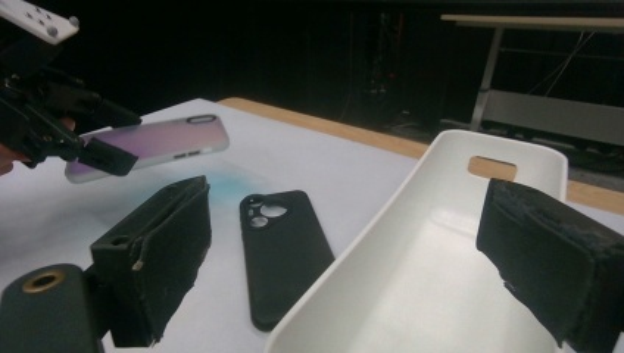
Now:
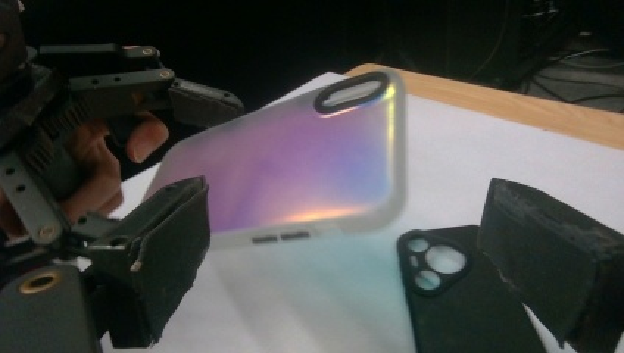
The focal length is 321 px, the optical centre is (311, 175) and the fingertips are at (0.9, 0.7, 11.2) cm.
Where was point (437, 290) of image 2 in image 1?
[264, 227]
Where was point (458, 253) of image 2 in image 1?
[282, 206]
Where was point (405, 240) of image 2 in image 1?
[247, 200]
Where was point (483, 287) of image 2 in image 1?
[295, 223]
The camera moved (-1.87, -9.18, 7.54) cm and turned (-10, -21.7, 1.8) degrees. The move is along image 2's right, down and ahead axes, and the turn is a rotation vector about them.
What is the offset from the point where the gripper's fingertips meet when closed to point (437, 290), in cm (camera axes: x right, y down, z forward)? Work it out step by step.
Same point in image 1: (264, 227)
Lens distortion: small
Corrected for the turn = (264, 227) rotated by (10, 21.7, -1.8) degrees = (388, 170)
Parallax in y = 170 − 290 = -120 px
Pixels from centre = 170 − 175 = -5 px
Depth = (focal length × move down − pixels from centre × move ahead) / parallax = (321 × (-9.18) − (-5) × 7.54) / (-120) = (-2946.78 − (-37.7)) / (-120) = -2909.08 / (-120) = 24.2 cm
Right of the camera = (x − centre x) × depth / focal length = (437 − 311) × 24.2 / 321 = 9.5 cm
Down from the camera = (y − centre y) × depth / focal length = (290 − 175) × 24.2 / 321 = 8.7 cm
From the fingertips = (right, down, depth) − fingertips = (9.5, 8.7, 24.2) − (0.9, 0.7, 11.2) = (8.6, 8.0, 13.0) cm
Would the fingertips close on that exact spot? no
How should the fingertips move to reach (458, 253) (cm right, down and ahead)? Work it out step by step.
Same point in image 1: (282, 206)
Lens distortion: small
Corrected for the turn = (282, 206) rotated by (10, 21.7, -1.8) degrees = (407, 148)
Parallax in y = 148 − 253 = -105 px
Pixels from centre = 148 − 175 = -27 px
Depth = (focal length × move down − pixels from centre × move ahead) / parallax = (321 × (-9.18) − (-27) × 7.54) / (-105) = (-2946.78 − (-203.58)) / (-105) = -2743.2 / (-105) = 26.1 cm
Right of the camera = (x − centre x) × depth / focal length = (458 − 311) × 26.1 / 321 = 12.0 cm
Down from the camera = (y − centre y) × depth / focal length = (253 − 175) × 26.1 / 321 = 6.3 cm
From the fingertips = (right, down, depth) − fingertips = (12.0, 6.3, 26.1) − (0.9, 0.7, 11.2) = (11.1, 5.6, 14.9) cm
Would the fingertips close on that exact spot? no
